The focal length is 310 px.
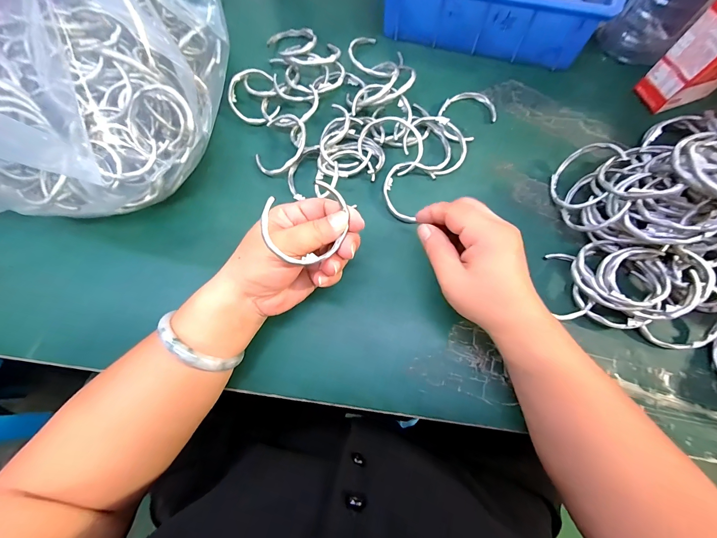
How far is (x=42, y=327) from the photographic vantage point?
11.63 inches

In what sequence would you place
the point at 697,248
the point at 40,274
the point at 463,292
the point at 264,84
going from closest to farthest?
1. the point at 463,292
2. the point at 697,248
3. the point at 40,274
4. the point at 264,84

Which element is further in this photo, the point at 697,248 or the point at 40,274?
the point at 40,274

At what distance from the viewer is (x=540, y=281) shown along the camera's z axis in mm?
296

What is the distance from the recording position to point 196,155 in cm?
32.2

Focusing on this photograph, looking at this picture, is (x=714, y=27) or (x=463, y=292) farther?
(x=714, y=27)

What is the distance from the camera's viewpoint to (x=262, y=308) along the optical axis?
242 millimetres

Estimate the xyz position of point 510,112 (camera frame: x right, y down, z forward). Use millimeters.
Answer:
(171, -175, 348)

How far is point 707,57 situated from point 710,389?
0.970 feet

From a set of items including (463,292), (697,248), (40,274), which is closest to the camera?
(463,292)

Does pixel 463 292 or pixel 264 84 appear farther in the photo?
pixel 264 84

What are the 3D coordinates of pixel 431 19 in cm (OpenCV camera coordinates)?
(8.2, -28.0, 34.9)

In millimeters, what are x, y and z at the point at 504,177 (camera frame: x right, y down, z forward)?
(154, -95, 326)

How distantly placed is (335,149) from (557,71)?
275 mm

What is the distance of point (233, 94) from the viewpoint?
1.179ft

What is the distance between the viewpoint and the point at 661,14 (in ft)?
1.087

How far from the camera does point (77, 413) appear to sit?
22.0cm

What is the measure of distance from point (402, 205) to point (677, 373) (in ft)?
0.924

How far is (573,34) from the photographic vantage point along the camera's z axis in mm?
320

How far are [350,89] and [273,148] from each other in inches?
4.51

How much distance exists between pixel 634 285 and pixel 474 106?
0.241 meters

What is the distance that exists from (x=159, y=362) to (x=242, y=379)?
7.1cm

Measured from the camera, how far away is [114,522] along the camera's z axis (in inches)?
8.58
